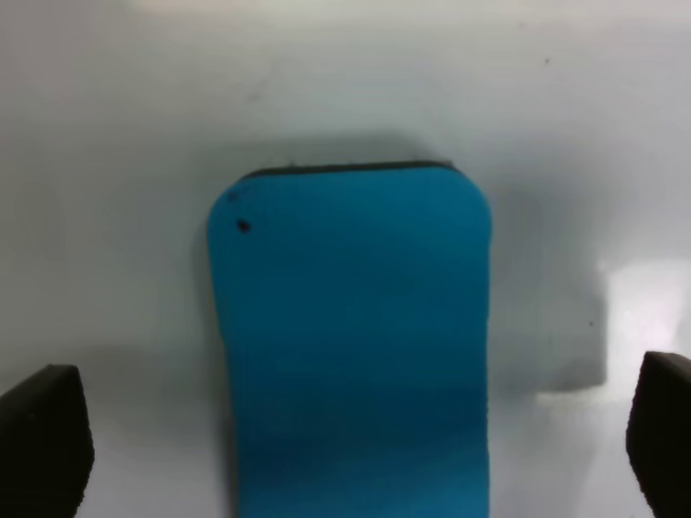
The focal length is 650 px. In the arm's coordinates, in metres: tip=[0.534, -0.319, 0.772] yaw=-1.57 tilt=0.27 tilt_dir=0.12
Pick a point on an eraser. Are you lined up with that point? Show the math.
Eraser: pixel (352, 344)
Where the gripper would land: (367, 405)
Offset right in the picture: about -0.003 m
Offset up in the picture: about 0.013 m
Picture right, in the arm's axes = (cos(yaw), sin(yaw)) = (cos(-1.57), sin(-1.57)) = (0.001, -1.000)
Picture up, in the arm's axes = (-sin(yaw), cos(yaw)) = (1.000, 0.001)
Move = offset right * picture right + offset up * picture up = -0.003 * (0.001, -1.000) + 0.013 * (1.000, 0.001) = (0.013, 0.003) m
New position = tip + move = (0.534, -0.319) + (0.013, 0.003) = (0.547, -0.316) m
Length of the move = sqrt(0.013^2 + 0.003^2) = 0.013 m
Lined up (within 0.02 m)? 0.013 < 0.02, so yes
